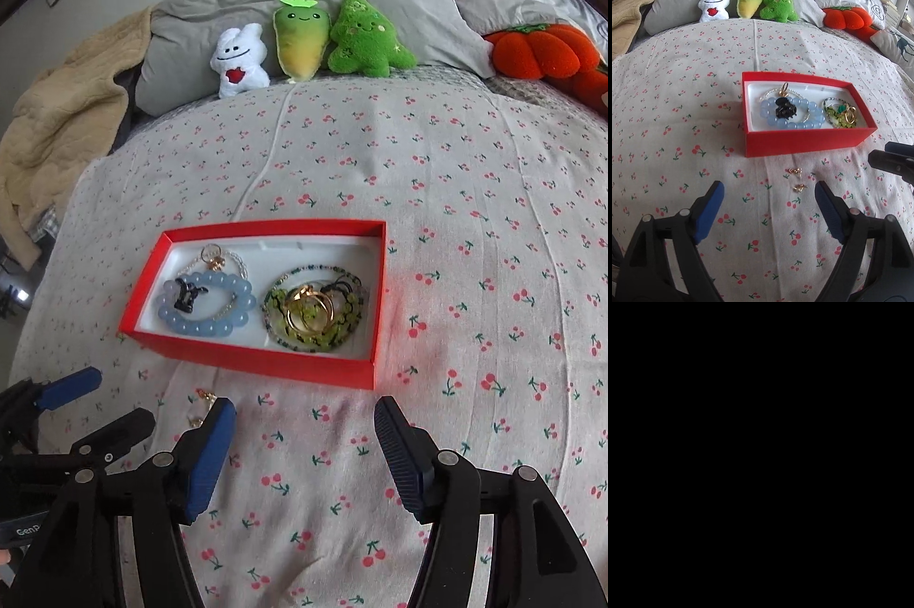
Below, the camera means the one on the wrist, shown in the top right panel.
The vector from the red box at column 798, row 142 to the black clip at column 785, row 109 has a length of 3.8 cm.
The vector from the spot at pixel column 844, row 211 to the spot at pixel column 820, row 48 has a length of 40.7 cm.
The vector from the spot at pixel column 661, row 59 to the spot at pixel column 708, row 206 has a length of 38.7 cm.
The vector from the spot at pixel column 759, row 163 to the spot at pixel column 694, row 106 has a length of 12.9 cm.
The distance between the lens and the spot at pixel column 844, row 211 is 7.1 cm.
